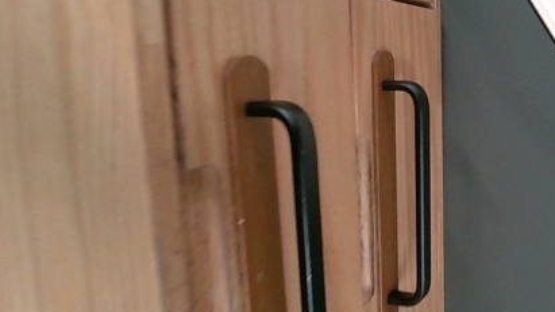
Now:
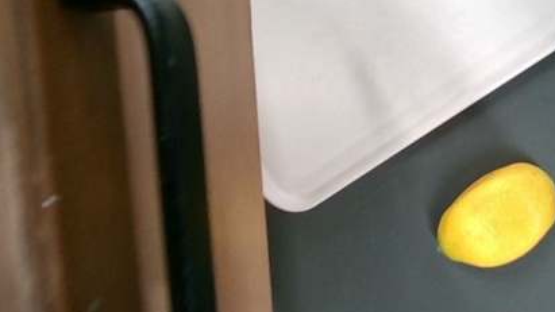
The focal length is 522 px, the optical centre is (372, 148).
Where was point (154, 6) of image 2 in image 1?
moved
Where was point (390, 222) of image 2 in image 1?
out of view
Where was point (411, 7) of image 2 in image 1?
out of view
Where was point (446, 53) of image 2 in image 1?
out of view
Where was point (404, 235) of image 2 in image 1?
out of view
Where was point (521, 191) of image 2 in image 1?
out of view
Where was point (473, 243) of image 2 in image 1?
out of view
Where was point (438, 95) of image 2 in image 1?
out of view
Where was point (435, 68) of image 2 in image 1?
out of view
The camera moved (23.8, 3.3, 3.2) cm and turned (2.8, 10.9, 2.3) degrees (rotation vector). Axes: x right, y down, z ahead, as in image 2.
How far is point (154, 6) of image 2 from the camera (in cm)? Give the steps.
In image 1: it moved, so can't triangulate
Depth by eye ≈ 12.6 cm
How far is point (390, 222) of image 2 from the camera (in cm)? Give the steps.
In image 1: out of view, so can't triangulate
Depth by eye ≈ 39.4 cm
